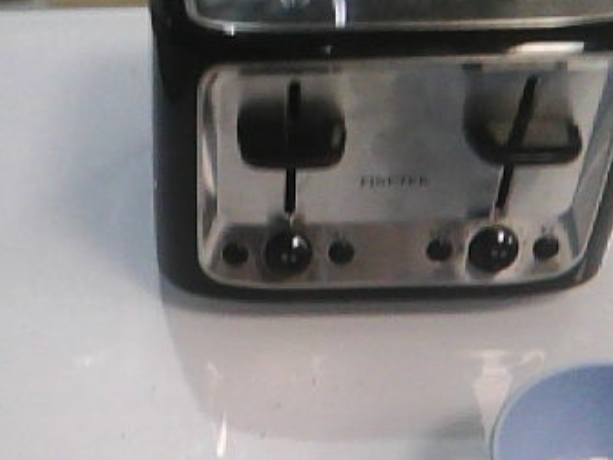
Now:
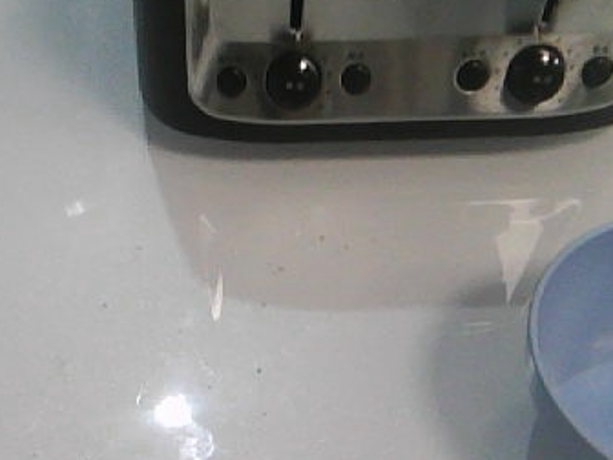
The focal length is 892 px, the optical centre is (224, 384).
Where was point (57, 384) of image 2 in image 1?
out of view
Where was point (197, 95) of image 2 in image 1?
[207, 265]
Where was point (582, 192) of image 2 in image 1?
[541, 346]
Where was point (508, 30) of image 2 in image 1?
[468, 215]
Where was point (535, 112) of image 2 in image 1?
[495, 279]
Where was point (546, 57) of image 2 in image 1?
[501, 236]
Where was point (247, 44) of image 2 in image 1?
[248, 225]
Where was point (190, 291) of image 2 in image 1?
[198, 423]
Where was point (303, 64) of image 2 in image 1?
[296, 241]
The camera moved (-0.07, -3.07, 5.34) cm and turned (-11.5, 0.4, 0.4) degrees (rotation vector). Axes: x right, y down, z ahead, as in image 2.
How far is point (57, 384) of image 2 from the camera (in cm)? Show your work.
In image 1: out of view, so can't triangulate
Estimated depth ≈ 40.0 cm
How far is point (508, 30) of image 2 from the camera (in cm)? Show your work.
In image 1: (468, 215)
Lens distortion: small
With the camera's turn undone = (468, 215) rotated by (11.5, -0.4, -0.4) degrees = (474, 18)
Shift in x = 474 - 508 = -34 px
Pixels from centre = 474 - 224 = 250 px
Depth = (focal length * move right - pixels from centre * move ahead) / shift = (892 * (-0.07) - 250 * 5.34) / (-34) = (-62.44 - 1335) / (-34) = -1397.44 / (-34) = 41.1 cm
